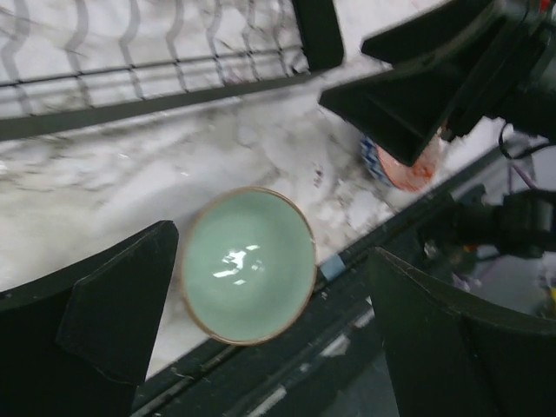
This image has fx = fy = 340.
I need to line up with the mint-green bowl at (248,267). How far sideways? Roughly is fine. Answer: 1 inch to the left
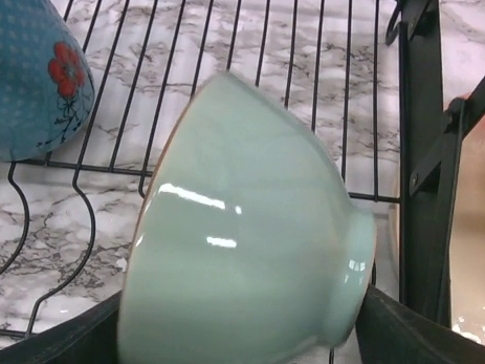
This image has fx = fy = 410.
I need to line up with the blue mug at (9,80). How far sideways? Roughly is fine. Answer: 4 inches to the left
